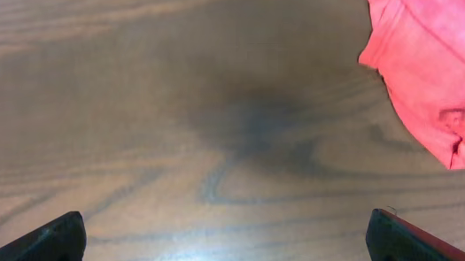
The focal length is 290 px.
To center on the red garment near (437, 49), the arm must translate right.
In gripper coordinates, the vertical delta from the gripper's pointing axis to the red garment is 2.4 centimeters up.
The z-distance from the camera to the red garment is 28.7 centimeters.
